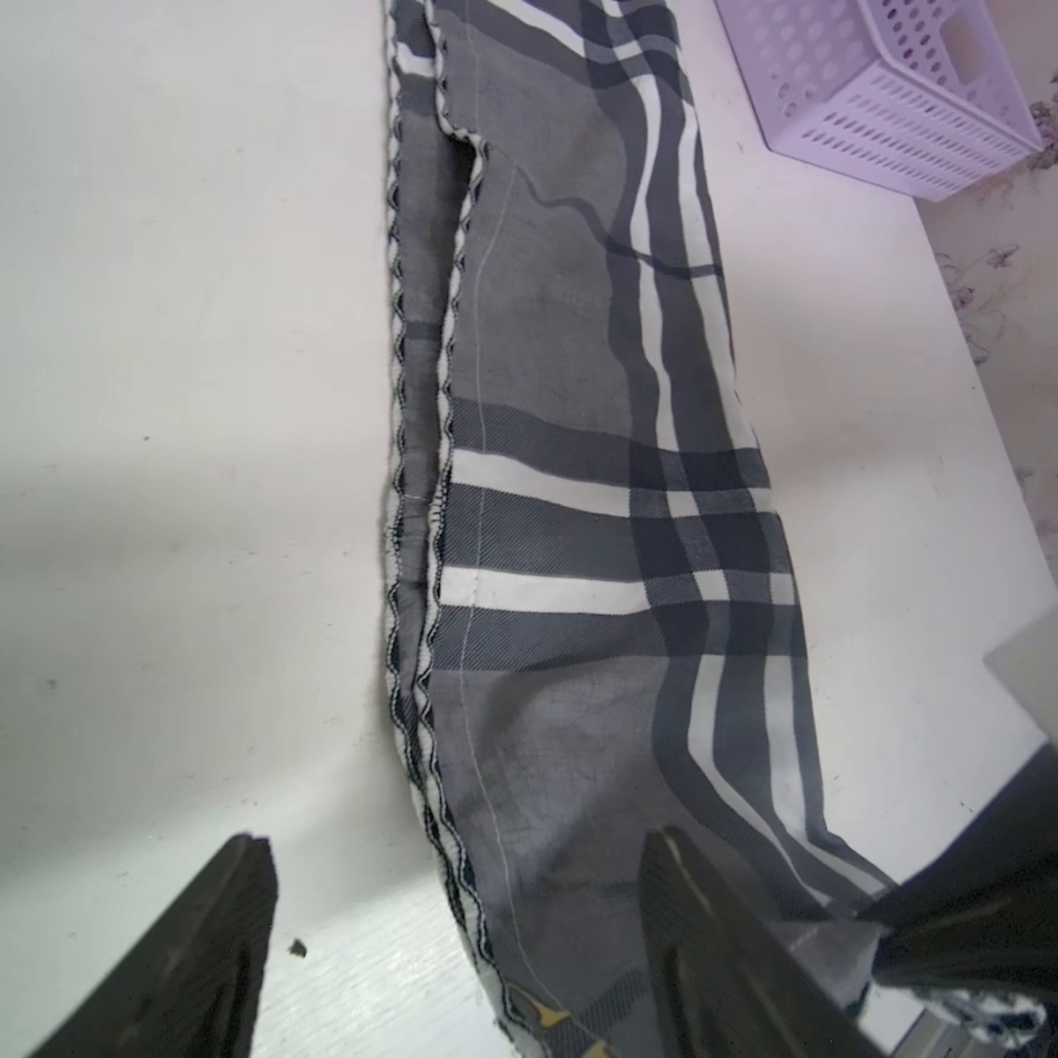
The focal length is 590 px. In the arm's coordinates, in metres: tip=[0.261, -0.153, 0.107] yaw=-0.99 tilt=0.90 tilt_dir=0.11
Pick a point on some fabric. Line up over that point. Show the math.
Fabric: pixel (590, 458)
Going straight down, the gripper lands at: (302, 796)
Offset right in the picture ≈ 0.117 m
Offset up in the picture ≈ 0.123 m
Picture right, in the arm's axes = (cos(yaw), sin(yaw)) = (cos(-0.99), sin(-0.99)) = (0.549, -0.836)
Picture up, in the arm's axes = (-sin(yaw), cos(yaw)) = (0.836, 0.549)
Move = offset right × picture right + offset up × picture up = 0.117 × (0.549, -0.836) + 0.123 × (0.836, 0.549) = (0.167, -0.030) m
Goal = tip + move = (0.261, -0.153) + (0.167, -0.030) = (0.428, -0.183) m
Distance to move = √(0.167² + (-0.030)²) = 0.170 m
Lined up to begin with (within 0.02 m)? 0.170 ≥ 0.02, so no
